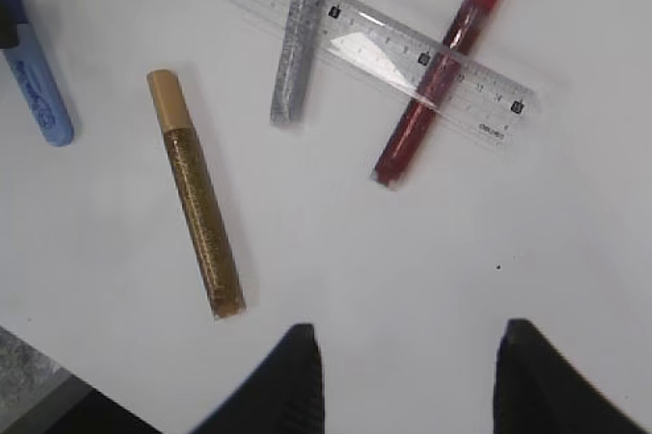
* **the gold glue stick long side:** 12.9 cm.
